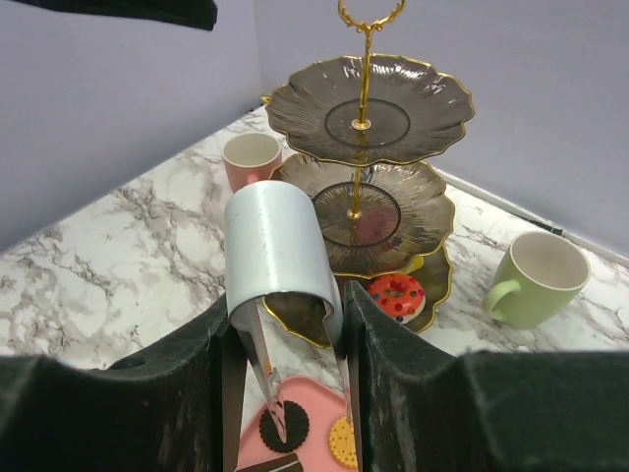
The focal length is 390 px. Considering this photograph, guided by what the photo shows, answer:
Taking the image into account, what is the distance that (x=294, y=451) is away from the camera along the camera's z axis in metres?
0.374

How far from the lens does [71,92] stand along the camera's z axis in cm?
55.5

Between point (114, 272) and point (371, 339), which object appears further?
point (114, 272)

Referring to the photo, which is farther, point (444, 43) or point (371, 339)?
point (444, 43)

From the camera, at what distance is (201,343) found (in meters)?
0.083

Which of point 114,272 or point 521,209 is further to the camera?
point 521,209

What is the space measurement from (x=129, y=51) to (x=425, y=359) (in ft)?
2.244

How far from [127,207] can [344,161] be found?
1.507 ft

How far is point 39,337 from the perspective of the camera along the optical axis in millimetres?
458

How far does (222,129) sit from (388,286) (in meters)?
0.479

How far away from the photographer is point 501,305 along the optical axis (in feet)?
1.447

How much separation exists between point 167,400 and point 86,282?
53.4cm

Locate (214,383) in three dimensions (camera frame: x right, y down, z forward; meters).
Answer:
(-0.023, 0.033, 0.087)

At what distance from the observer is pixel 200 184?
64.3 cm

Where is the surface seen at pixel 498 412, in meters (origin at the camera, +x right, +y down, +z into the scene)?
(0.015, 0.015, 0.033)

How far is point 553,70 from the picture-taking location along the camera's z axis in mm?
480

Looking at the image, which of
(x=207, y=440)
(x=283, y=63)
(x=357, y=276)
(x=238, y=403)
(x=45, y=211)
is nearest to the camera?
(x=207, y=440)

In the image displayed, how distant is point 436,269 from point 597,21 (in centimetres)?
33.1

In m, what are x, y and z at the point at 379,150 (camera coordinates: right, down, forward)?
(0.050, -0.071, 0.310)

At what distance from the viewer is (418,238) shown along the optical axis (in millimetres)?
386

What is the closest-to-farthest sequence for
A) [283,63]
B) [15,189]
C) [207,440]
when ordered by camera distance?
[207,440] → [15,189] → [283,63]

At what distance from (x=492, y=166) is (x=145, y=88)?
0.585 m

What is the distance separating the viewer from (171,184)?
2.111ft
